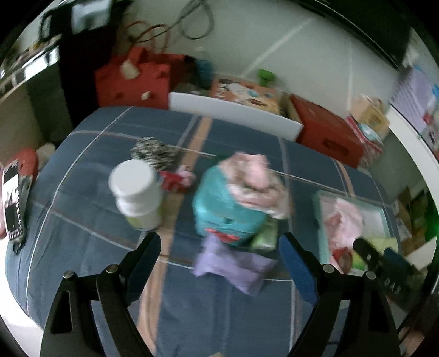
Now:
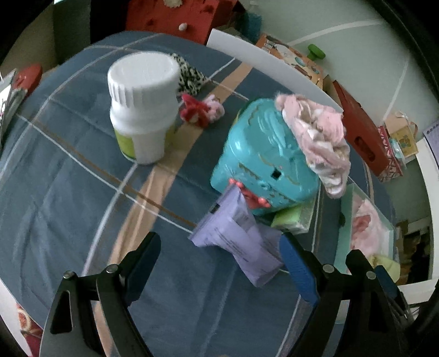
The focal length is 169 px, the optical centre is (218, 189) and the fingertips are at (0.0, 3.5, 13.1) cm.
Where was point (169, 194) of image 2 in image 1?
[172, 247]
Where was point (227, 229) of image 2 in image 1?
[211, 260]
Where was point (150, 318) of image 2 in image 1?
[177, 332]
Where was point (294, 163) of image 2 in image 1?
[239, 209]
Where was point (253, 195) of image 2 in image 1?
[224, 234]
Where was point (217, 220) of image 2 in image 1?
[204, 256]
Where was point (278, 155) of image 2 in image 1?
[225, 208]
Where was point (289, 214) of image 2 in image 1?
[257, 238]
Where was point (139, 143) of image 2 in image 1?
[142, 220]
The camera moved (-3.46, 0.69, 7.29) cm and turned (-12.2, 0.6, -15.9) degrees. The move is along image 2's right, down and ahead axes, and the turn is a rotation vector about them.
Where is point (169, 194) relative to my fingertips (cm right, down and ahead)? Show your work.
In image 1: (172, 247)
Lens distortion: small
With the camera's turn undone = (172, 247) rotated by (12.2, -0.6, 15.9) degrees = (163, 195)
Shift in x = 163 - 169 = -6 px, too small to triangulate
Estimated depth ≈ 16.2 cm
Right of the camera ≈ -4.9 cm
Down from the camera ≈ 0.6 cm
From the fingertips = (right, down, depth) - fingertips = (-4.9, 0.6, 16.2) - (0.0, 3.5, 13.1) = (-4.9, -2.9, 3.1) cm
Is that point where the fingertips would close? no
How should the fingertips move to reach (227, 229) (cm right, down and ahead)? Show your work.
In image 1: (211, 260)
Lens distortion: small
With the camera's turn undone = (211, 260) rotated by (12.2, -0.6, 15.9) degrees = (196, 217)
Shift in x = 196 - 227 = -31 px
Pixels from centre = 196 - 218 = -22 px
Depth = (focal length × move right - pixels from centre × move ahead) / shift = (169 × (-3.46) - (-22) × 7.29) / (-31) = (-584.74 - (-160.38)) / (-31) = -424.36 / (-31) = 13.7 cm
Right of the camera = (x - centre x) × depth / focal length = (227 - 218) × 13.7 / 169 = 0.7 cm
Down from the camera = (y - centre y) × depth / focal length = (229 - 189) × 13.7 / 169 = 3.2 cm
From the fingertips = (right, down, depth) - fingertips = (0.7, 3.2, 13.7) - (0.0, 3.5, 13.1) = (0.7, -0.3, 0.6) cm
Is that point where the fingertips would close? maybe
